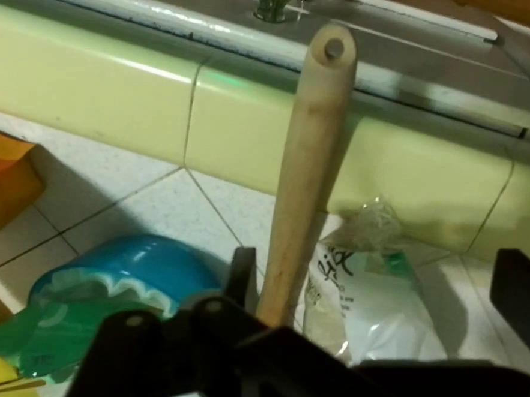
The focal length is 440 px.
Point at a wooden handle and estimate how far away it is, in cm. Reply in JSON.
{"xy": [328, 75], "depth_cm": 17.4}
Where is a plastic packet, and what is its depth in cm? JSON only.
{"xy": [365, 315], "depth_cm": 20.0}
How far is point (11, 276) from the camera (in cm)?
31.3
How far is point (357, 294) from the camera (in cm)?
20.4
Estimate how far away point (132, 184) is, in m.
0.250
